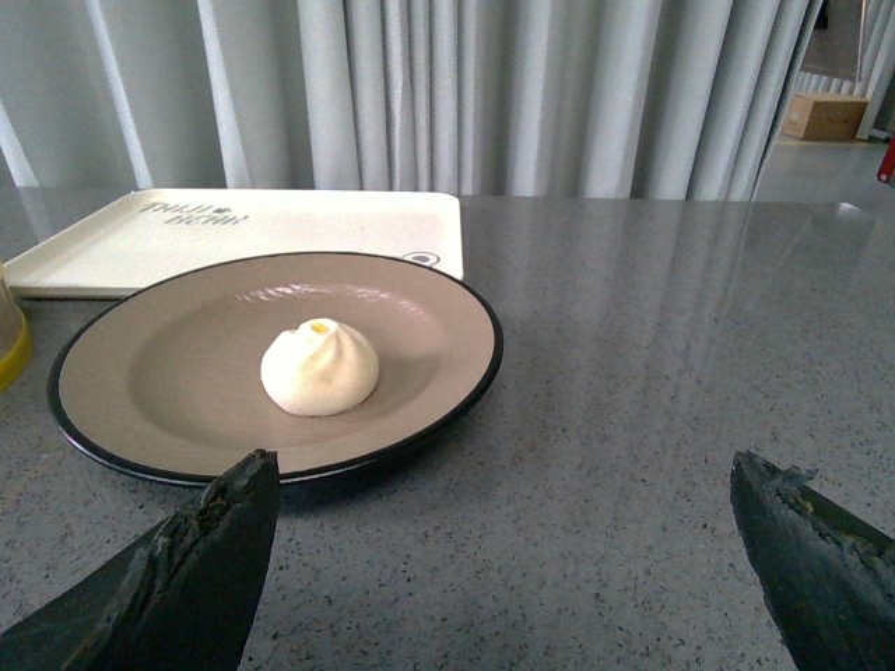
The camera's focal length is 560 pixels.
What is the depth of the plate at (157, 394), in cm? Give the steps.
Real size ≈ 21.0 cm
Opposite edges: (52, 371), (498, 364)
Apparent size = √((498 - 52)² + (371 - 364)²) = 446 px
Distance from the camera = focal length · real size / apparent size = 560 · 21.0 / 446 = 26.4 cm
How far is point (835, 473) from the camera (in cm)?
28.0
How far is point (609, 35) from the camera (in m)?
0.628
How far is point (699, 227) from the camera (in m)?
0.621
